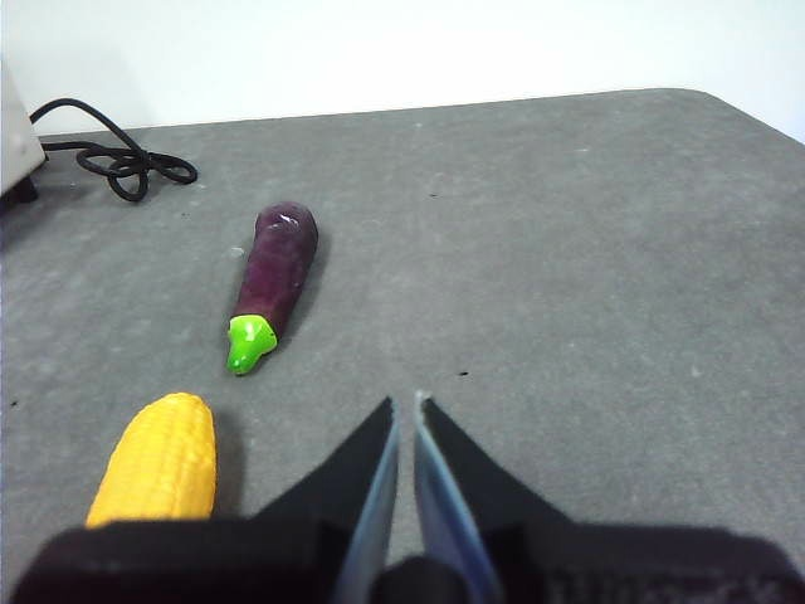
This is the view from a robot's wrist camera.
* **width (the eggplant):** 0.035m.
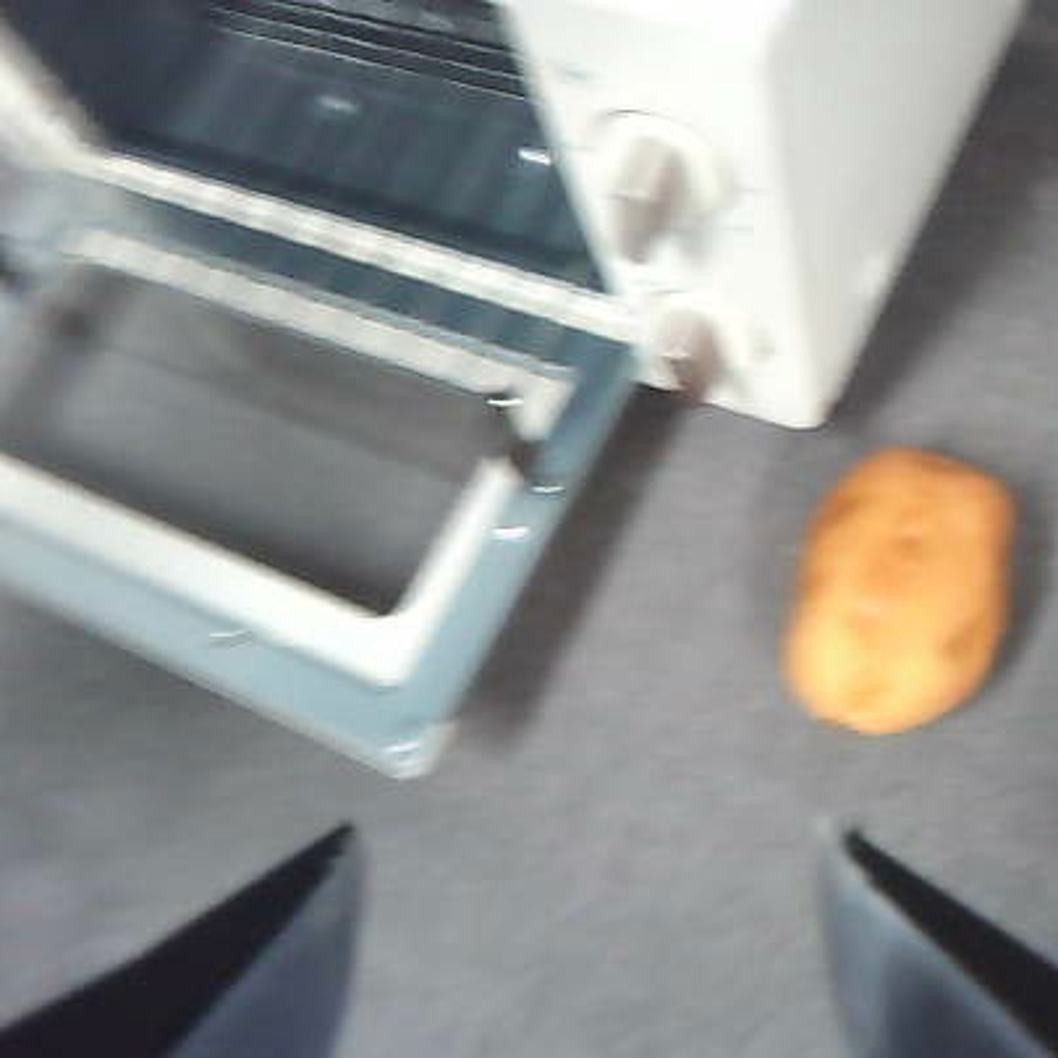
* **width (the potato):** 0.059m.
